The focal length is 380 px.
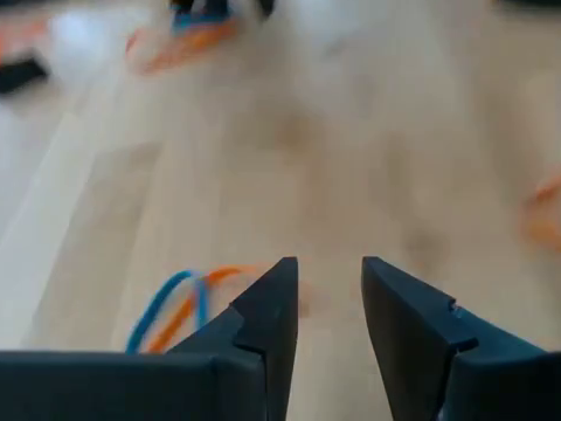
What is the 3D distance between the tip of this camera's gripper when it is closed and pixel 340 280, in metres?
0.058

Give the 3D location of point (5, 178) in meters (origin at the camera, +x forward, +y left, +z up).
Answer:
(0.274, 0.194, 0.023)

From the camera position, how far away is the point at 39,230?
233 millimetres

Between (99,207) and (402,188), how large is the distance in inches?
6.89

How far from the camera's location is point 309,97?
0.240 m

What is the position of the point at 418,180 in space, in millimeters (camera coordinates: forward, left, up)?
(183, -68, 15)

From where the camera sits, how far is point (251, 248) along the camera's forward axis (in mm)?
186

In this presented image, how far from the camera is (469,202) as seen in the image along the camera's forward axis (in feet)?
0.556

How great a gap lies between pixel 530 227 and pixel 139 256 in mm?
186

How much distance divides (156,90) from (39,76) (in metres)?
0.131

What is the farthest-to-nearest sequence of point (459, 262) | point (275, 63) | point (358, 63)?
1. point (275, 63)
2. point (358, 63)
3. point (459, 262)

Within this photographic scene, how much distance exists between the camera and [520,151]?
0.582 ft

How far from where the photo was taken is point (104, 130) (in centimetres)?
27.6

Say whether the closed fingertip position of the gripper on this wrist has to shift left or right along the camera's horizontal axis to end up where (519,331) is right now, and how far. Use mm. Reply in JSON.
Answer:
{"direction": "right", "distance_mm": 73}

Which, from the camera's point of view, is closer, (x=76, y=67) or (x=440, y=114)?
(x=440, y=114)

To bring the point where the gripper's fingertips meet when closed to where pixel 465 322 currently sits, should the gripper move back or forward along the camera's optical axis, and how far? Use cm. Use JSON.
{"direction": "back", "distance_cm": 4.3}

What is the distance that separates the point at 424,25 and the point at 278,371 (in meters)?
0.258

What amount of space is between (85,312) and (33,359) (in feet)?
0.572

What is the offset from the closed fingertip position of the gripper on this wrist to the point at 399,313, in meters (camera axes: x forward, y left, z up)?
(-0.032, -0.010, -0.001)

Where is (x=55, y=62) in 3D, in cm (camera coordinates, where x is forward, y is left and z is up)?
(36.0, 21.0, 13.8)

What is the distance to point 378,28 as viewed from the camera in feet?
0.864

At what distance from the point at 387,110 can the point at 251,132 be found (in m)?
0.082

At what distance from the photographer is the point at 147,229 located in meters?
0.211

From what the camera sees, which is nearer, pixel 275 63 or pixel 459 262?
pixel 459 262

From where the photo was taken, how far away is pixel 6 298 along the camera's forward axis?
0.683ft

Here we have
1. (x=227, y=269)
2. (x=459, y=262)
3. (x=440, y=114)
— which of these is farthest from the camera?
(x=440, y=114)

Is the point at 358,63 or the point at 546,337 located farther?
the point at 358,63
